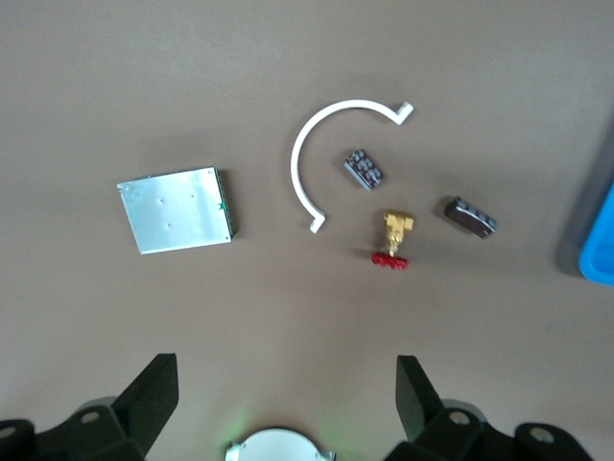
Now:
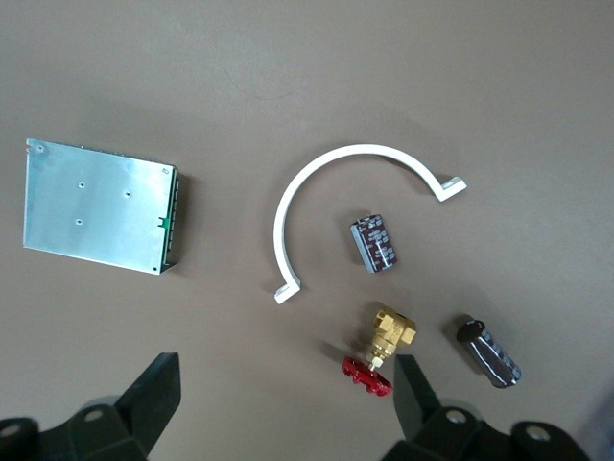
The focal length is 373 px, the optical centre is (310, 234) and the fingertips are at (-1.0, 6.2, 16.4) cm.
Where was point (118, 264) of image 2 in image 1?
[203, 244]
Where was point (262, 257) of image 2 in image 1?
[292, 206]
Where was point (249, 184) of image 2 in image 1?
[266, 160]
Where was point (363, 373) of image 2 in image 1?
[386, 258]
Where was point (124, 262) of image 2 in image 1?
[206, 241]
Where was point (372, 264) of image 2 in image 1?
[367, 184]
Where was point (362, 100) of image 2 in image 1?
[321, 72]
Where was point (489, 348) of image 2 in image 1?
[467, 212]
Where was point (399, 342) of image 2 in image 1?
[404, 230]
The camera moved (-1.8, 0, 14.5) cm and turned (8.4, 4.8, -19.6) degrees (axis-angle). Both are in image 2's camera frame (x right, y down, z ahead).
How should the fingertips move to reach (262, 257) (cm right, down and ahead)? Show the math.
Same point in image 1: (292, 206)
Lens distortion: small
With the camera's turn undone = (292, 206) rotated by (-8.4, -4.8, 19.6) degrees = (262, 250)
Parallax in y = 250 - 257 = -7 px, too small to triangulate
Depth by eye ≈ 36.4 cm
Right of the camera = (x - centre x) * depth / focal length = (262 - 310) * 36.4 / 373 = -4.7 cm
Down from the camera = (y - centre y) * depth / focal length = (257 - 234) * 36.4 / 373 = 2.2 cm
Offset = (right, down, depth) - fingertips = (-4.7, 2.2, 36.4) - (-1.0, 6.2, 16.4) = (-3.7, -4.0, 20.0) cm
Is that point where the fingertips would close? no
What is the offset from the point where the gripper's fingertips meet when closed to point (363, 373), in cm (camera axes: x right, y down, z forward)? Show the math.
Same point in image 1: (386, 258)
Lens distortion: small
With the camera's turn undone = (386, 258) rotated by (-8.4, -4.8, 19.6) degrees = (334, 332)
Parallax in y = 332 - 373 = -41 px
Pixels from centre = 332 - 234 = 98 px
Depth = (focal length * move down - pixels from centre * move ahead) / parallax = (373 * 0 - 98 * 14.5) / (-41) = (0 - 1421) / (-41) = -1421 / (-41) = 34.7 cm
Right of the camera = (x - centre x) * depth / focal length = (363 - 310) * 34.7 / 373 = 4.9 cm
Down from the camera = (y - centre y) * depth / focal length = (373 - 234) * 34.7 / 373 = 12.9 cm
Offset = (right, down, depth) - fingertips = (4.9, 12.9, 34.7) - (-1.0, 6.2, 16.4) = (5.9, 6.7, 18.3) cm
Is that point where the fingertips would close? no
